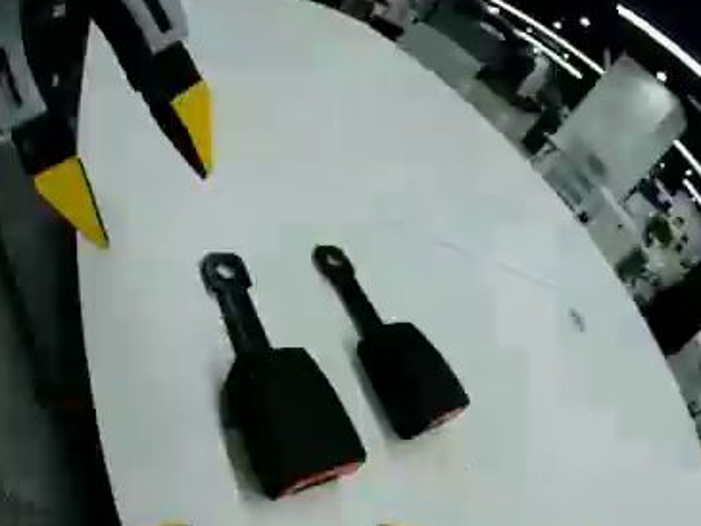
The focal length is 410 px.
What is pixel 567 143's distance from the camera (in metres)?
2.630

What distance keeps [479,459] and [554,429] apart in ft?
0.328

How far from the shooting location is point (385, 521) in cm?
20.4

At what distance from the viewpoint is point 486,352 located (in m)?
0.368

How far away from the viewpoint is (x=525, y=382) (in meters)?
0.351

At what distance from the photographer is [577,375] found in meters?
0.389

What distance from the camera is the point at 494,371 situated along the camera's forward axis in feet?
1.148

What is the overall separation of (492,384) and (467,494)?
11.9cm

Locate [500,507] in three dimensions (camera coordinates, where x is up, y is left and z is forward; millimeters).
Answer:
(-158, -112, 232)

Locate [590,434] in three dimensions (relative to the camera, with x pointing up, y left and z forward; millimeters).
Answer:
(-144, -237, 315)

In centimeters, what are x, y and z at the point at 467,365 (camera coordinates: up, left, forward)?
(-8.6, -10.6, 34.4)

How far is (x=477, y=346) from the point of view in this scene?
1.211 feet

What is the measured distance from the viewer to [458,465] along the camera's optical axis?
25.4 centimetres

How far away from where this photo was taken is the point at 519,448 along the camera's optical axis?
0.283 m
